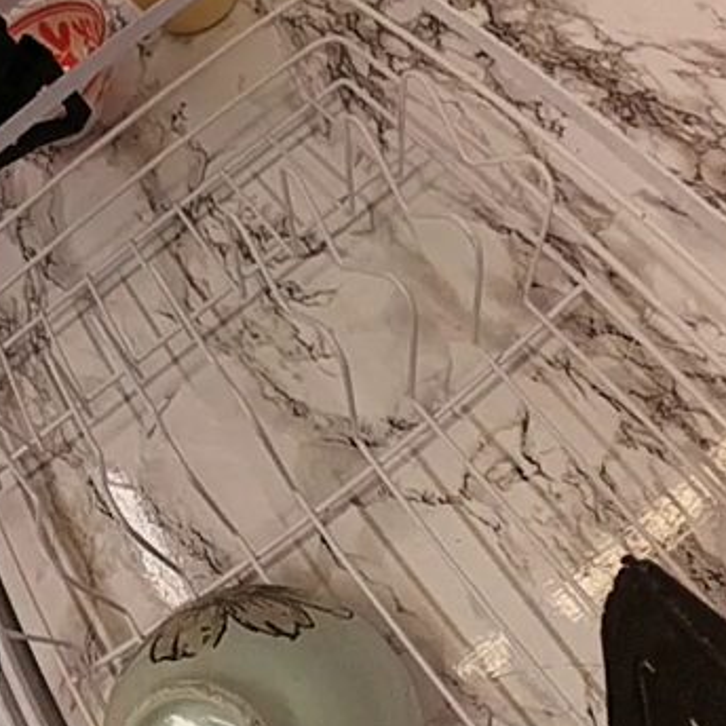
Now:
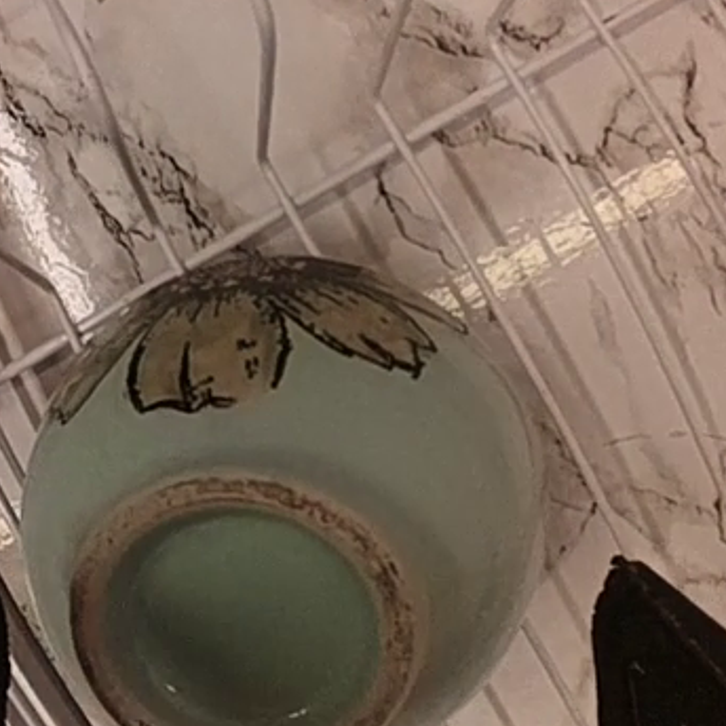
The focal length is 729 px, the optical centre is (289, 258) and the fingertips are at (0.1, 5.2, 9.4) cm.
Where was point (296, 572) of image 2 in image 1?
out of view
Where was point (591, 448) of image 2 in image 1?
[481, 685]
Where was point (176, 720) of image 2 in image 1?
out of view
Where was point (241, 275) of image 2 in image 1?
[219, 597]
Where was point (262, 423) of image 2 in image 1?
[206, 662]
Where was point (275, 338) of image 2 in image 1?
[220, 625]
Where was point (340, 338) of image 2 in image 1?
[253, 623]
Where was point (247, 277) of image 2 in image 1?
[221, 598]
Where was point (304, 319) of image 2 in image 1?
[238, 615]
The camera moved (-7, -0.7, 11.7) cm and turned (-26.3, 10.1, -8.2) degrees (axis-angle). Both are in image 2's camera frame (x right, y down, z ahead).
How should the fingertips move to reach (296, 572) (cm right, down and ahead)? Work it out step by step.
Same point in image 1: out of view, so can't triangulate
Depth by eye ≈ 9.5 cm
Right of the camera ≈ 0.1 cm
Down from the camera ≈ 4.4 cm
From the fingertips = (right, down, depth) − fingertips = (0.1, 4.4, 9.5) − (0.1, 5.2, 9.4) = (0.0, -0.8, 0.1) cm
Would the fingertips close on that exact spot? yes
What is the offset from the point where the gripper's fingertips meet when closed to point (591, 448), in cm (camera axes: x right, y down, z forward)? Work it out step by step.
Same point in image 1: (481, 685)
Lens distortion: noticeable, but triangulation still works here
Corrected for the turn = (481, 685) rotated by (26.3, -10.1, 8.2) degrees = (299, 316)
Shift in x = 299 − 591 = -292 px
Pixels from centre = 299 − 289 = 10 px
Depth = (focal length × move right − pixels from centre × move ahead) ÷ shift = (729 × (-7) − 10 × 11.7) ÷ (-292) = (-5103 − 117) ÷ (-292) = -5220 ÷ (-292) = 17.9 cm
Right of the camera ≈ 8.1 cm
Down from the camera ≈ 5.1 cm
From the fingertips = (right, down, depth) − fingertips = (8.1, 5.1, 17.9) − (0.1, 5.2, 9.4) = (8.0, -0.1, 8.5) cm
Would the fingertips close on that exact spot? no
